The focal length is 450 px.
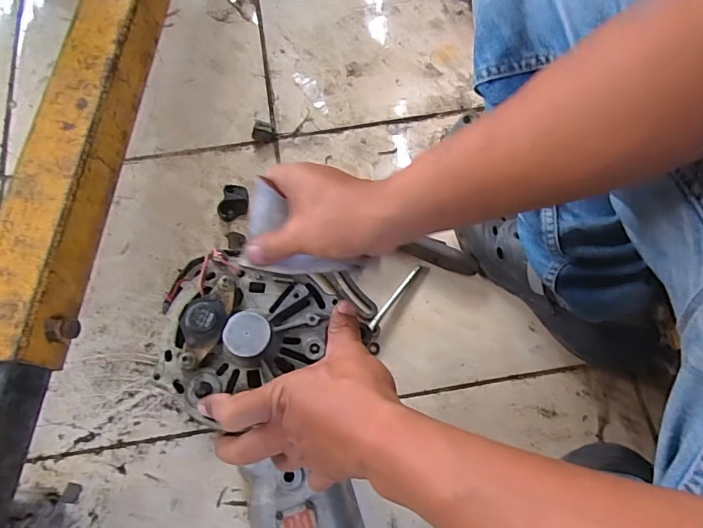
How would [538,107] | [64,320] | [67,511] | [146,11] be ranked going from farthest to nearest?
[146,11], [67,511], [64,320], [538,107]

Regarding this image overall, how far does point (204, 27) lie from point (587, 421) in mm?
828

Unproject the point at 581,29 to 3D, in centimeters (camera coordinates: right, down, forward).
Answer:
(15.6, -15.9, 30.8)

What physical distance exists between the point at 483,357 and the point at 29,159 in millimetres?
568

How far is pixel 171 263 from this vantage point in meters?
0.623

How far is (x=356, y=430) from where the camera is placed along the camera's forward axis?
0.261 metres

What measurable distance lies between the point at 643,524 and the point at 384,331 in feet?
1.405

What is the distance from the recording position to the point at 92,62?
1.734 ft

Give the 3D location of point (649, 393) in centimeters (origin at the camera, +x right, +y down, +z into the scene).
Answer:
(37.4, 16.3, 57.0)

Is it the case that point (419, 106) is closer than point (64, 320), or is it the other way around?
point (64, 320)

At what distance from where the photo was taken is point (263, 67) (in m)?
0.744

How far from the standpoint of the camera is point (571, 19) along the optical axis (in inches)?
12.21

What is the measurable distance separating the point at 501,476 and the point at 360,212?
176mm

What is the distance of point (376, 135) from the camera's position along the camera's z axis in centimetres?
69.9

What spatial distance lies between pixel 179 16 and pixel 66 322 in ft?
1.891

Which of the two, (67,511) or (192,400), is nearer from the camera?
(192,400)

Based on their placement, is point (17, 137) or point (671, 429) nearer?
point (671, 429)

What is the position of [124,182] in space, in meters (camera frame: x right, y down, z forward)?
(-0.332, -0.119, 0.665)

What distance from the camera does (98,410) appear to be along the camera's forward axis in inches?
21.85

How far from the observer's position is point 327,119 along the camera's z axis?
70.8cm

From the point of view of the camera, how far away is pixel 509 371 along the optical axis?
578 mm

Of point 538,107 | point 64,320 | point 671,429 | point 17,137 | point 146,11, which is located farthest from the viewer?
point 17,137

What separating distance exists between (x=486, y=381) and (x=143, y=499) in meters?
0.431
